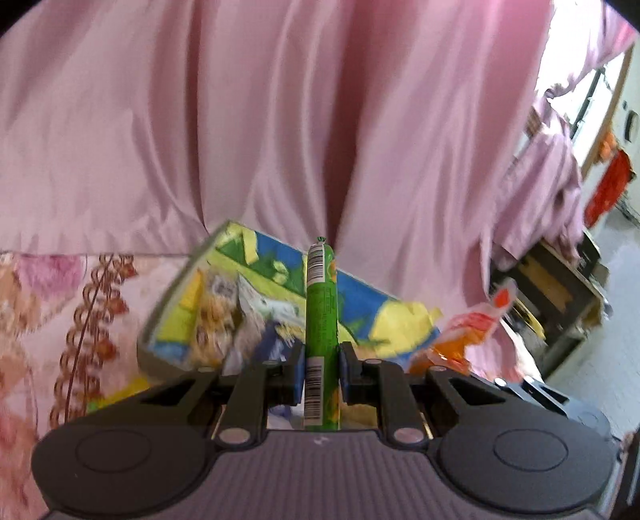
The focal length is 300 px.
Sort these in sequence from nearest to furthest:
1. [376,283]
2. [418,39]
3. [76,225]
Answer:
1. [76,225]
2. [418,39]
3. [376,283]

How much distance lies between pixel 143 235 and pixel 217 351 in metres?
0.20

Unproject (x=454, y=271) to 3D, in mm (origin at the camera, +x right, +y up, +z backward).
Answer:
(261, 12, -543)

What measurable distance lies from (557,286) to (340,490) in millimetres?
1006

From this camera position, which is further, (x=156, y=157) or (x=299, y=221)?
(x=299, y=221)

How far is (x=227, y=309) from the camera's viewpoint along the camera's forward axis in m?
0.27

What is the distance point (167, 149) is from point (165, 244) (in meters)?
0.14

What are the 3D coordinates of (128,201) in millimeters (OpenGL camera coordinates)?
(-255, 101, -323)

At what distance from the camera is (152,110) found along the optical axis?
31.5cm

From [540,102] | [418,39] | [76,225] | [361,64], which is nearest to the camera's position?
[76,225]

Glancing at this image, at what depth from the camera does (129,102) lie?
0.29 m

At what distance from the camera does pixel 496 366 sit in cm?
46.0

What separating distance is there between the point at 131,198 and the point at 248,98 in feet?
0.66

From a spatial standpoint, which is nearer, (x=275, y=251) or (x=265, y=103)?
(x=265, y=103)

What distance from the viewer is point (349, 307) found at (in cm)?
43.2

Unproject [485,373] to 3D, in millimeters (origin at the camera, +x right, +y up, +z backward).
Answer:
(288, -167, -445)

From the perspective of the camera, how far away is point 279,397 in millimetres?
99

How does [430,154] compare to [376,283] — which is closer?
[430,154]

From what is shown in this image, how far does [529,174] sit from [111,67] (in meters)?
0.98

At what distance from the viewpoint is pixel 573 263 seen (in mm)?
687

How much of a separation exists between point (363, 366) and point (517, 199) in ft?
2.76

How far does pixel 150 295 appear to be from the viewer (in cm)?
26.4

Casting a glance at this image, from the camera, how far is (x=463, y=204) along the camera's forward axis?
1.652 ft
